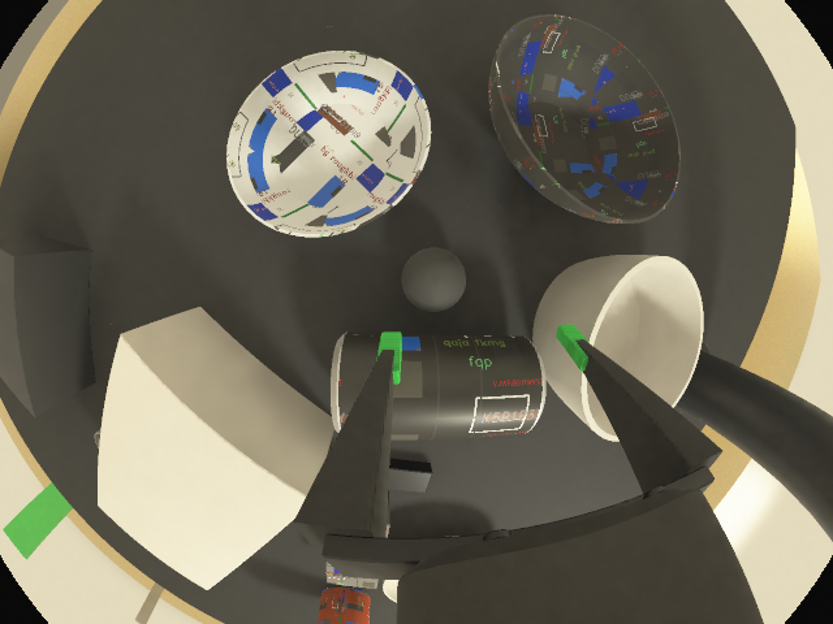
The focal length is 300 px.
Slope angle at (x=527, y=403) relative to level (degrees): 6
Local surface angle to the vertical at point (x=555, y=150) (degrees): 90
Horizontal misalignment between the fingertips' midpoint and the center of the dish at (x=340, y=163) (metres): 0.14
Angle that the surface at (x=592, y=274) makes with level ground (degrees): 88
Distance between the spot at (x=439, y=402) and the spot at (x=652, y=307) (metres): 0.20
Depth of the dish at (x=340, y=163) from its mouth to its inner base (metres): 0.04
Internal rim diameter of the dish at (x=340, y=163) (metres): 0.12
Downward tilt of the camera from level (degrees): 78
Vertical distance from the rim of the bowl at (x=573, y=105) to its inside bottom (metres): 0.07
